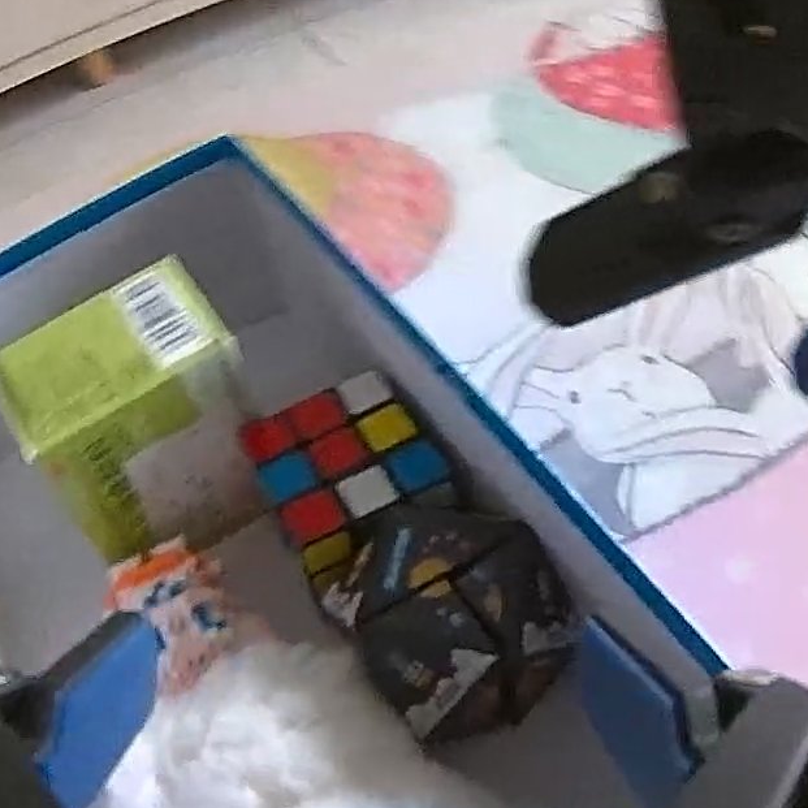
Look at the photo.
**Question:** Width across the green carton, please. (Unit: mm) Leave out the unit.
**Answer:** 76

**Question:** The green carton — depth? (Unit: mm) Leave out the unit.
**Answer:** 326

**Question:** Give an estimate of the distance between the box at (0, 578) and the colour cube at (348, 456). (Unit: mm) Leave out the unit.
**Answer:** 157

